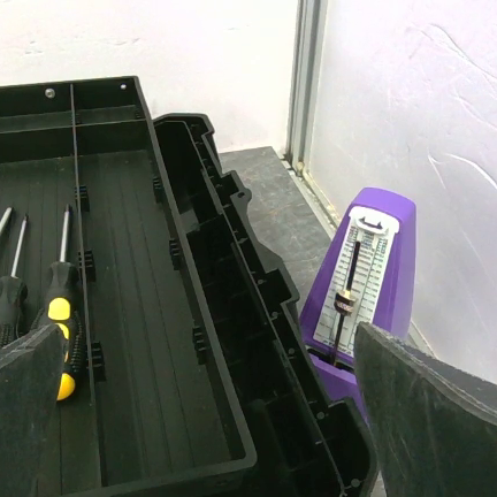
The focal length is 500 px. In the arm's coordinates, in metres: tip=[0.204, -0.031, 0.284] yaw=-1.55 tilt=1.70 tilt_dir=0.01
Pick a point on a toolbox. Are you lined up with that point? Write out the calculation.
Toolbox: pixel (201, 442)
Where the gripper would land if it went straight down: (217, 467)
Offset right in the image: about -0.007 m
Offset up in the image: about 0.011 m
Image right, in the arm's axes = (cos(yaw), sin(yaw)) = (cos(-1.55), sin(-1.55)) = (0.021, -1.000)
Image up, in the arm's axes = (-sin(yaw), cos(yaw)) = (1.000, 0.021)
Move = offset right * image right + offset up * image up = -0.007 * (0.021, -1.000) + 0.011 * (1.000, 0.021) = (0.011, 0.007) m
Goal = tip + move = (0.204, -0.031) + (0.011, 0.007) = (0.215, -0.024) m
Length of the move = sqrt(0.011^2 + 0.007^2) = 0.013 m
Lined up (within 0.02 m)? 0.013 < 0.02, so yes
